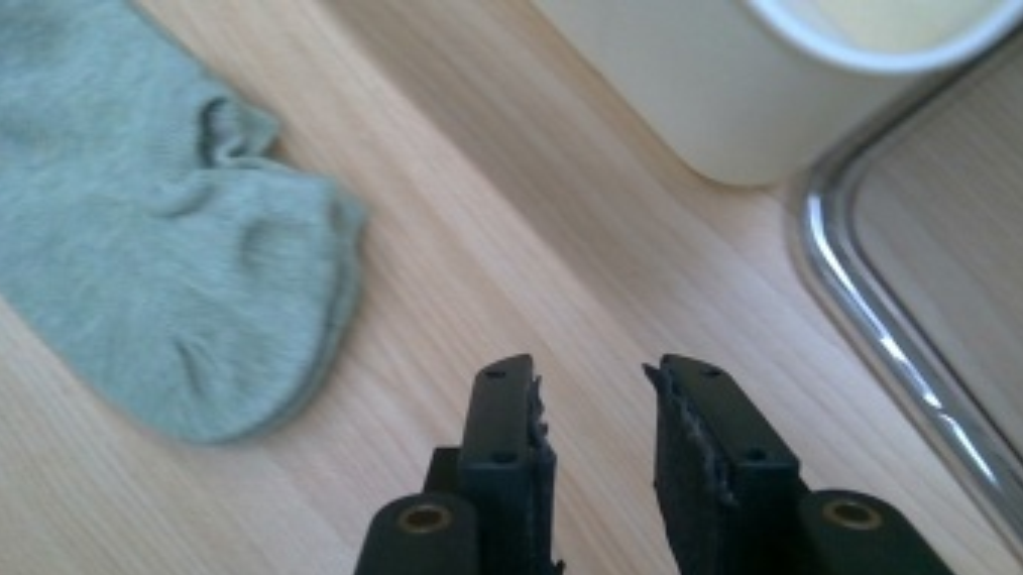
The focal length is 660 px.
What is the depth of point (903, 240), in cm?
18.2
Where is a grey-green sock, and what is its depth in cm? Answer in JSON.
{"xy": [155, 243], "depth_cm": 18.1}
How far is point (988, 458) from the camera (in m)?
0.177
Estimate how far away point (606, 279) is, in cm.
18.1
